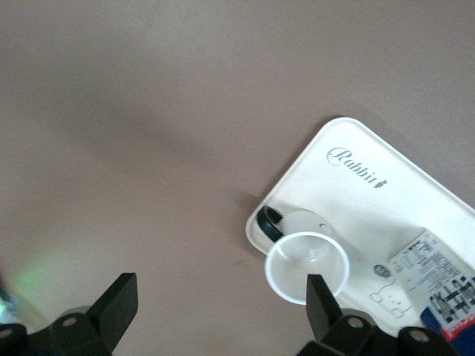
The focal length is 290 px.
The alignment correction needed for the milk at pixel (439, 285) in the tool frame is 23.0 centimeters right and 6.6 centimeters down.
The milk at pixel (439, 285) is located 28.0 centimeters from the end effector's fingertips.
